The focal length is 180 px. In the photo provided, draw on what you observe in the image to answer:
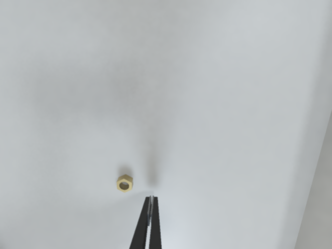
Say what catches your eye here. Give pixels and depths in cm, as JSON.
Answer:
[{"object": "tray", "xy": [166, 123], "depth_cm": 10.3}, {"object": "nut", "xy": [124, 186], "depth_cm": 11.8}]

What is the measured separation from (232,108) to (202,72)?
0.087ft

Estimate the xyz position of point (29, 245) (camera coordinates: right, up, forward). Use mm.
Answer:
(-110, -98, 143)

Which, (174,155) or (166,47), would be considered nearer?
(166,47)

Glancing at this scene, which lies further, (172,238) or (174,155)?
(172,238)

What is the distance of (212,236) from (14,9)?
184mm

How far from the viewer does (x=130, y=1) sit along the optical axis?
0.08 metres

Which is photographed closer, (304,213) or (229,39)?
(229,39)

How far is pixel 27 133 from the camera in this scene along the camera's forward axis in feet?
0.35

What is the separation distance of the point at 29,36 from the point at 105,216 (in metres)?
0.12

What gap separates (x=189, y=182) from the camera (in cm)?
11.8

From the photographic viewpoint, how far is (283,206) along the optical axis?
0.405 ft

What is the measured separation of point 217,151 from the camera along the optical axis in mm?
109

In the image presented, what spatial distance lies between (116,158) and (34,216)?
8.2cm

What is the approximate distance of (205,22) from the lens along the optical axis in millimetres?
85

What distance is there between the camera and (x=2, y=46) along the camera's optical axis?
9.0cm

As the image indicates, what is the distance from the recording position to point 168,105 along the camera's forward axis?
99mm

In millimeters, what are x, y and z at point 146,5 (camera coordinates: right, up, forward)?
(-9, 55, 83)
